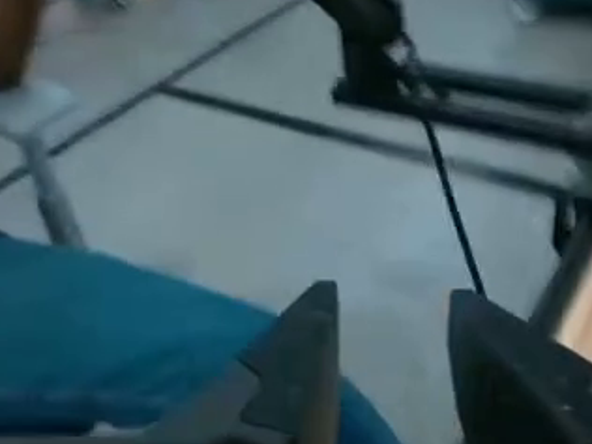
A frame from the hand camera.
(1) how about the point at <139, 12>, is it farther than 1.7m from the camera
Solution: yep
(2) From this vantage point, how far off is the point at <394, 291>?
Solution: 1.38m
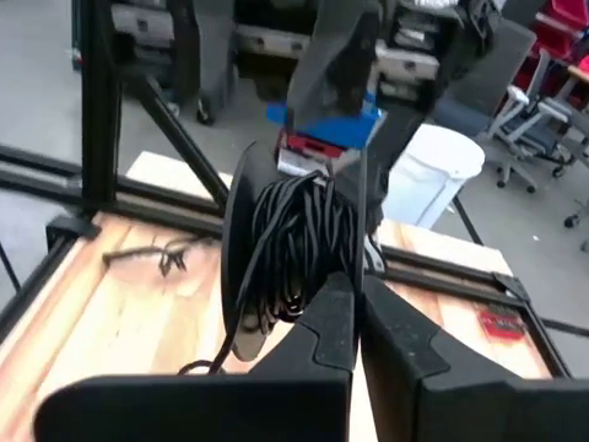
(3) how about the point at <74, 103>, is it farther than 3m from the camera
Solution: nope
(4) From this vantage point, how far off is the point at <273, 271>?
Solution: 0.11m
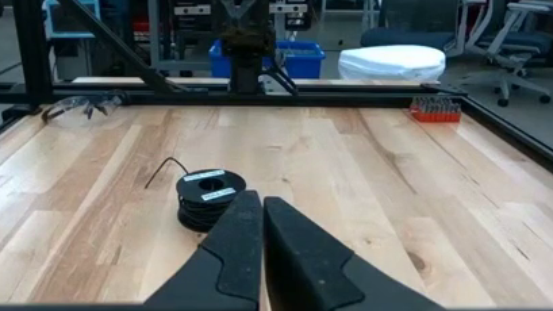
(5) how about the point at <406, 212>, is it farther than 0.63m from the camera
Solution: nope
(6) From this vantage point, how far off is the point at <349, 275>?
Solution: 0.07m
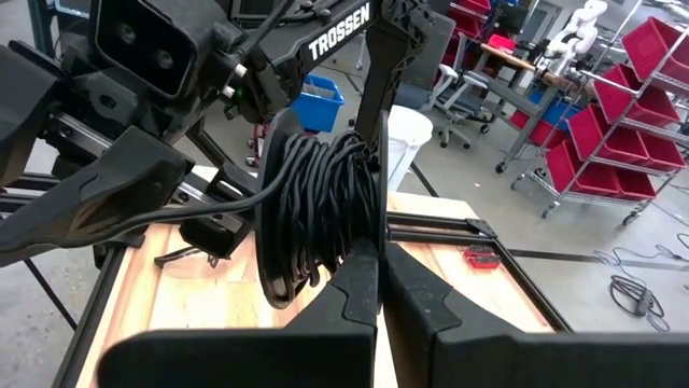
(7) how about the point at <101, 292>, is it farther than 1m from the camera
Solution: nope
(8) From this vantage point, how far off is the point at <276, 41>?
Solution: 0.29m
